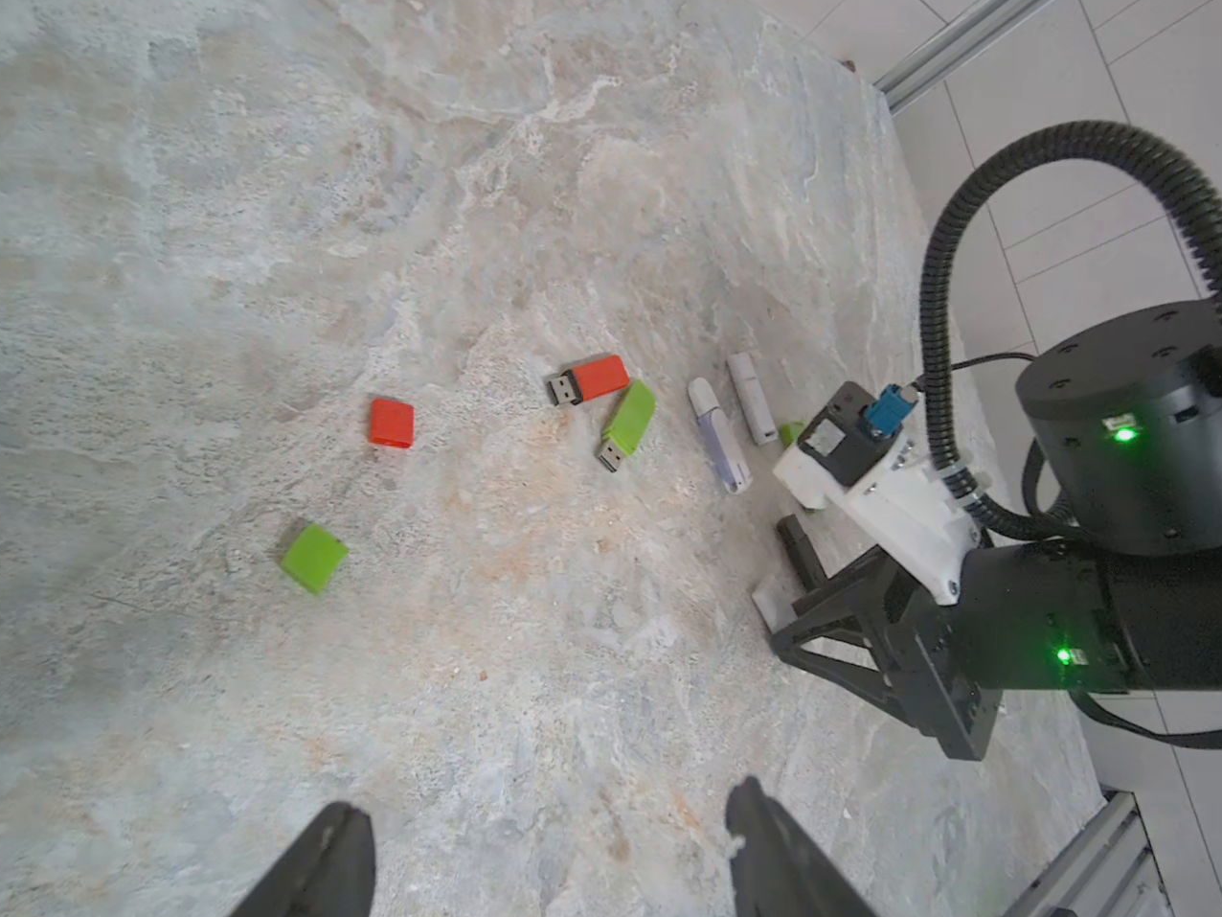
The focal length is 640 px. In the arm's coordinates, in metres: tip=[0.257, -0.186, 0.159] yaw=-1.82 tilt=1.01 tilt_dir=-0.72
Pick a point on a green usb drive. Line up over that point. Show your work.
Green usb drive: pixel (630, 421)
Where the gripper would land: (294, 778)
Gap right in the picture ≈ 0.142 m
Gap up in the picture ≈ 0.151 m
Picture right, in the arm's axes = (cos(yaw), sin(yaw)) = (cos(-1.82), sin(-1.82)) = (-0.247, -0.969)
Picture up, in the arm's axes = (-sin(yaw), cos(yaw)) = (0.969, -0.247)
Move = gap right * picture right + gap up * picture up = 0.142 * (-0.247, -0.969) + 0.151 * (0.969, -0.247) = (0.111, -0.175) m
Target = tip + move = (0.257, -0.186) + (0.111, -0.175) = (0.368, -0.361) m
Distance to move = sqrt(0.111^2 + (-0.175)^2) = 0.207 m
Lined up before moving (within 0.02 m)? 0.207 >= 0.02, so no
